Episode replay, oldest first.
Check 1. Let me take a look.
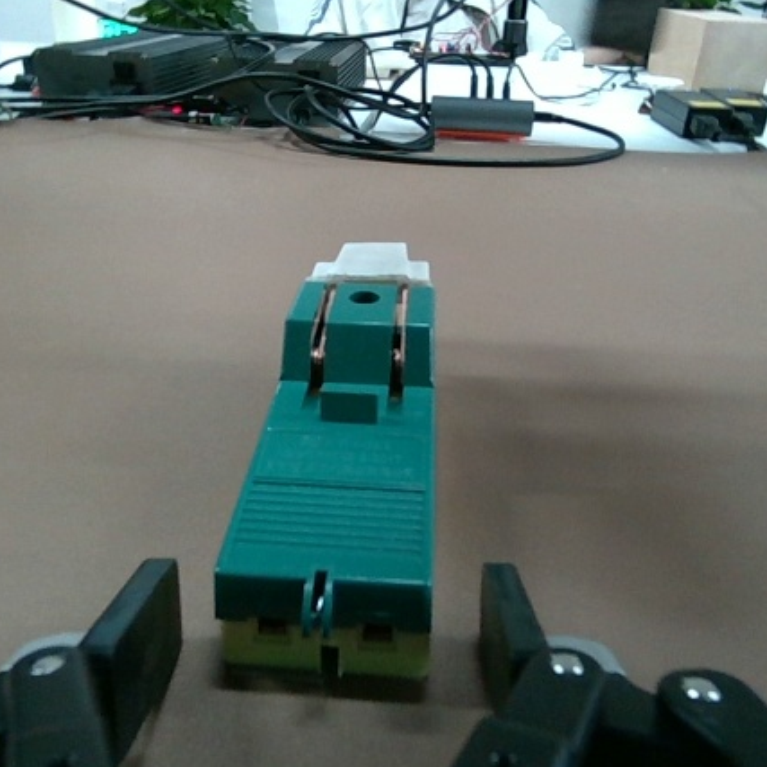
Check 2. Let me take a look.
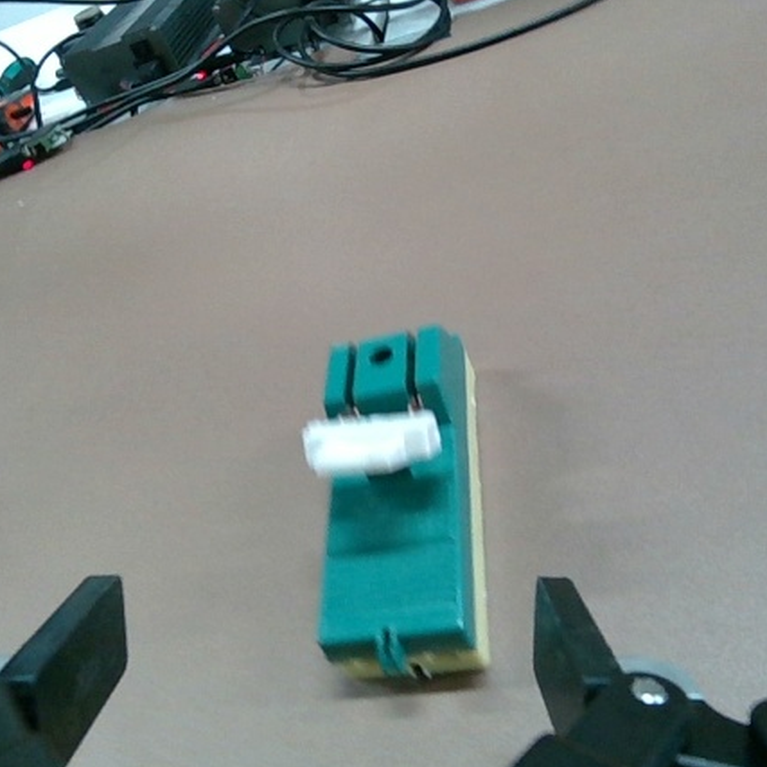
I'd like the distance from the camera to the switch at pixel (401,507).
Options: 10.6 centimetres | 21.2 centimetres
21.2 centimetres
